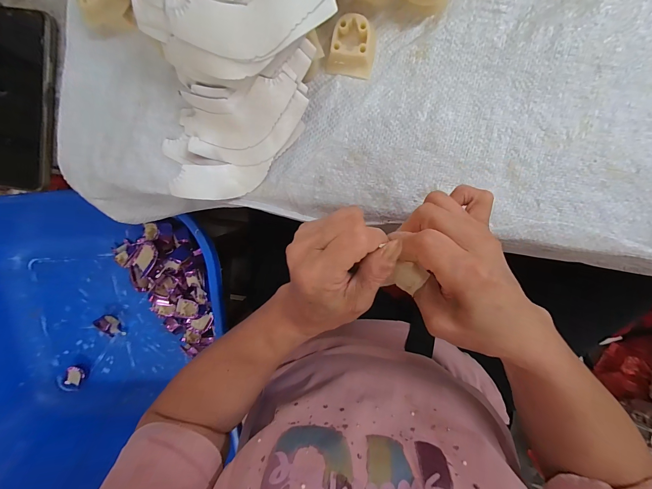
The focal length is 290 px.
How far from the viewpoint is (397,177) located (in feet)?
0.84

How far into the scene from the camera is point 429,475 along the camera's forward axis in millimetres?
204

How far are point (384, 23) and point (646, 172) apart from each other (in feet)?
0.80

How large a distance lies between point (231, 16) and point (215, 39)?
1.8cm

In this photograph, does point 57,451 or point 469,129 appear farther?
point 57,451

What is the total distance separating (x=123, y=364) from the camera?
62.3 centimetres

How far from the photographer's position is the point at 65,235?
1.709 ft

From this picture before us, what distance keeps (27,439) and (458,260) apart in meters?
0.85

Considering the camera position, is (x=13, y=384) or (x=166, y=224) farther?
(x=13, y=384)

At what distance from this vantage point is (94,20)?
254mm

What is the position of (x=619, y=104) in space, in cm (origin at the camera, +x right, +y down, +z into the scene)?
(23.3, -11.1, 23.4)

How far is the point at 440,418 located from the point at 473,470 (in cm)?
4.4

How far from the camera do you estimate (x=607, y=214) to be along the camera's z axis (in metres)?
0.24

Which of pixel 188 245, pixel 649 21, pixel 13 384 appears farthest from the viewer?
pixel 13 384

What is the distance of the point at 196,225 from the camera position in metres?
0.38

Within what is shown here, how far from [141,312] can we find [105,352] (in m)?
0.12

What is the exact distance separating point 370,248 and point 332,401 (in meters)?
0.16

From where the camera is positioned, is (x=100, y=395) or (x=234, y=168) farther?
(x=100, y=395)

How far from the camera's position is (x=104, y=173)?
28.3 centimetres

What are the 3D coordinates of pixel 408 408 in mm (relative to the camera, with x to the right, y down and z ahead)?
(72, 143, 258)

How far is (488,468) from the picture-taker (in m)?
0.21

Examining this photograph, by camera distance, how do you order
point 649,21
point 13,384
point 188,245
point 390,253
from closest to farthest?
point 390,253
point 649,21
point 188,245
point 13,384

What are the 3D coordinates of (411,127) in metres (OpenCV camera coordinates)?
(0.073, -0.101, 0.252)
